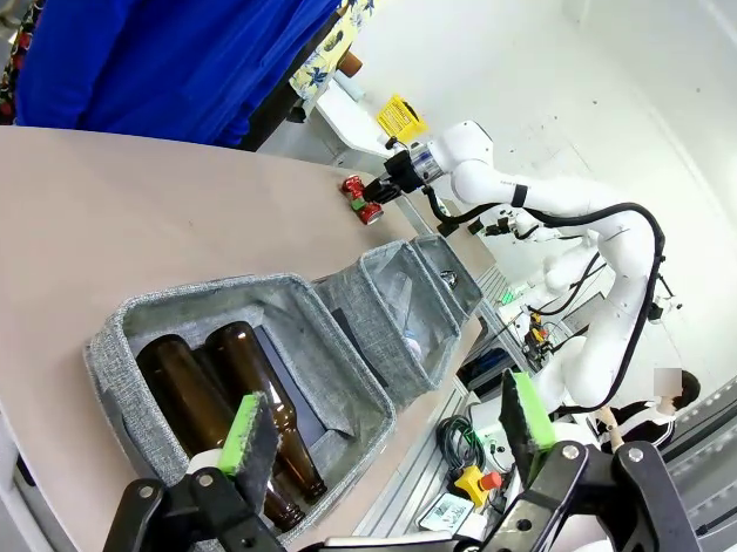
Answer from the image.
How far is the red can at x=369, y=211 from me, looking through this camera? 1.00 metres
How far away does the point at x=389, y=415 sit from the point where this was shot? 0.49 metres
Can you tell how far the point at x=418, y=274 is from the camera? 0.82 metres
Given 5 metres, is the point at x=532, y=31 nearer the camera than that? yes
Compute the depth of the point at x=688, y=257 in camera coordinates. 2.80 metres
Tell me how far into the scene the point at x=495, y=52 sits, measured from the camera. 2.90 metres
